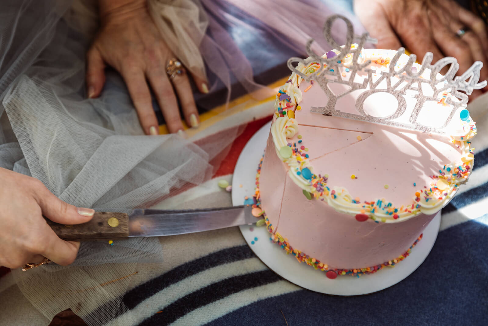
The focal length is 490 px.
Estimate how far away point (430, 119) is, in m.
0.378
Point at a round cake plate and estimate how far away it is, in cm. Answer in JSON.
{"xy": [302, 268], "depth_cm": 40.9}
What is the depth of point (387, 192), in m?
0.351
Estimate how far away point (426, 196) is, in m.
0.345
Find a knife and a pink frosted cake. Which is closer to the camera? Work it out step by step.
Knife: pixel (154, 222), depth: about 40.3 cm
Pink frosted cake: pixel (361, 159), depth: about 36.3 cm
Comparison: 36.3 < 40.3
Closer to the camera: pink frosted cake
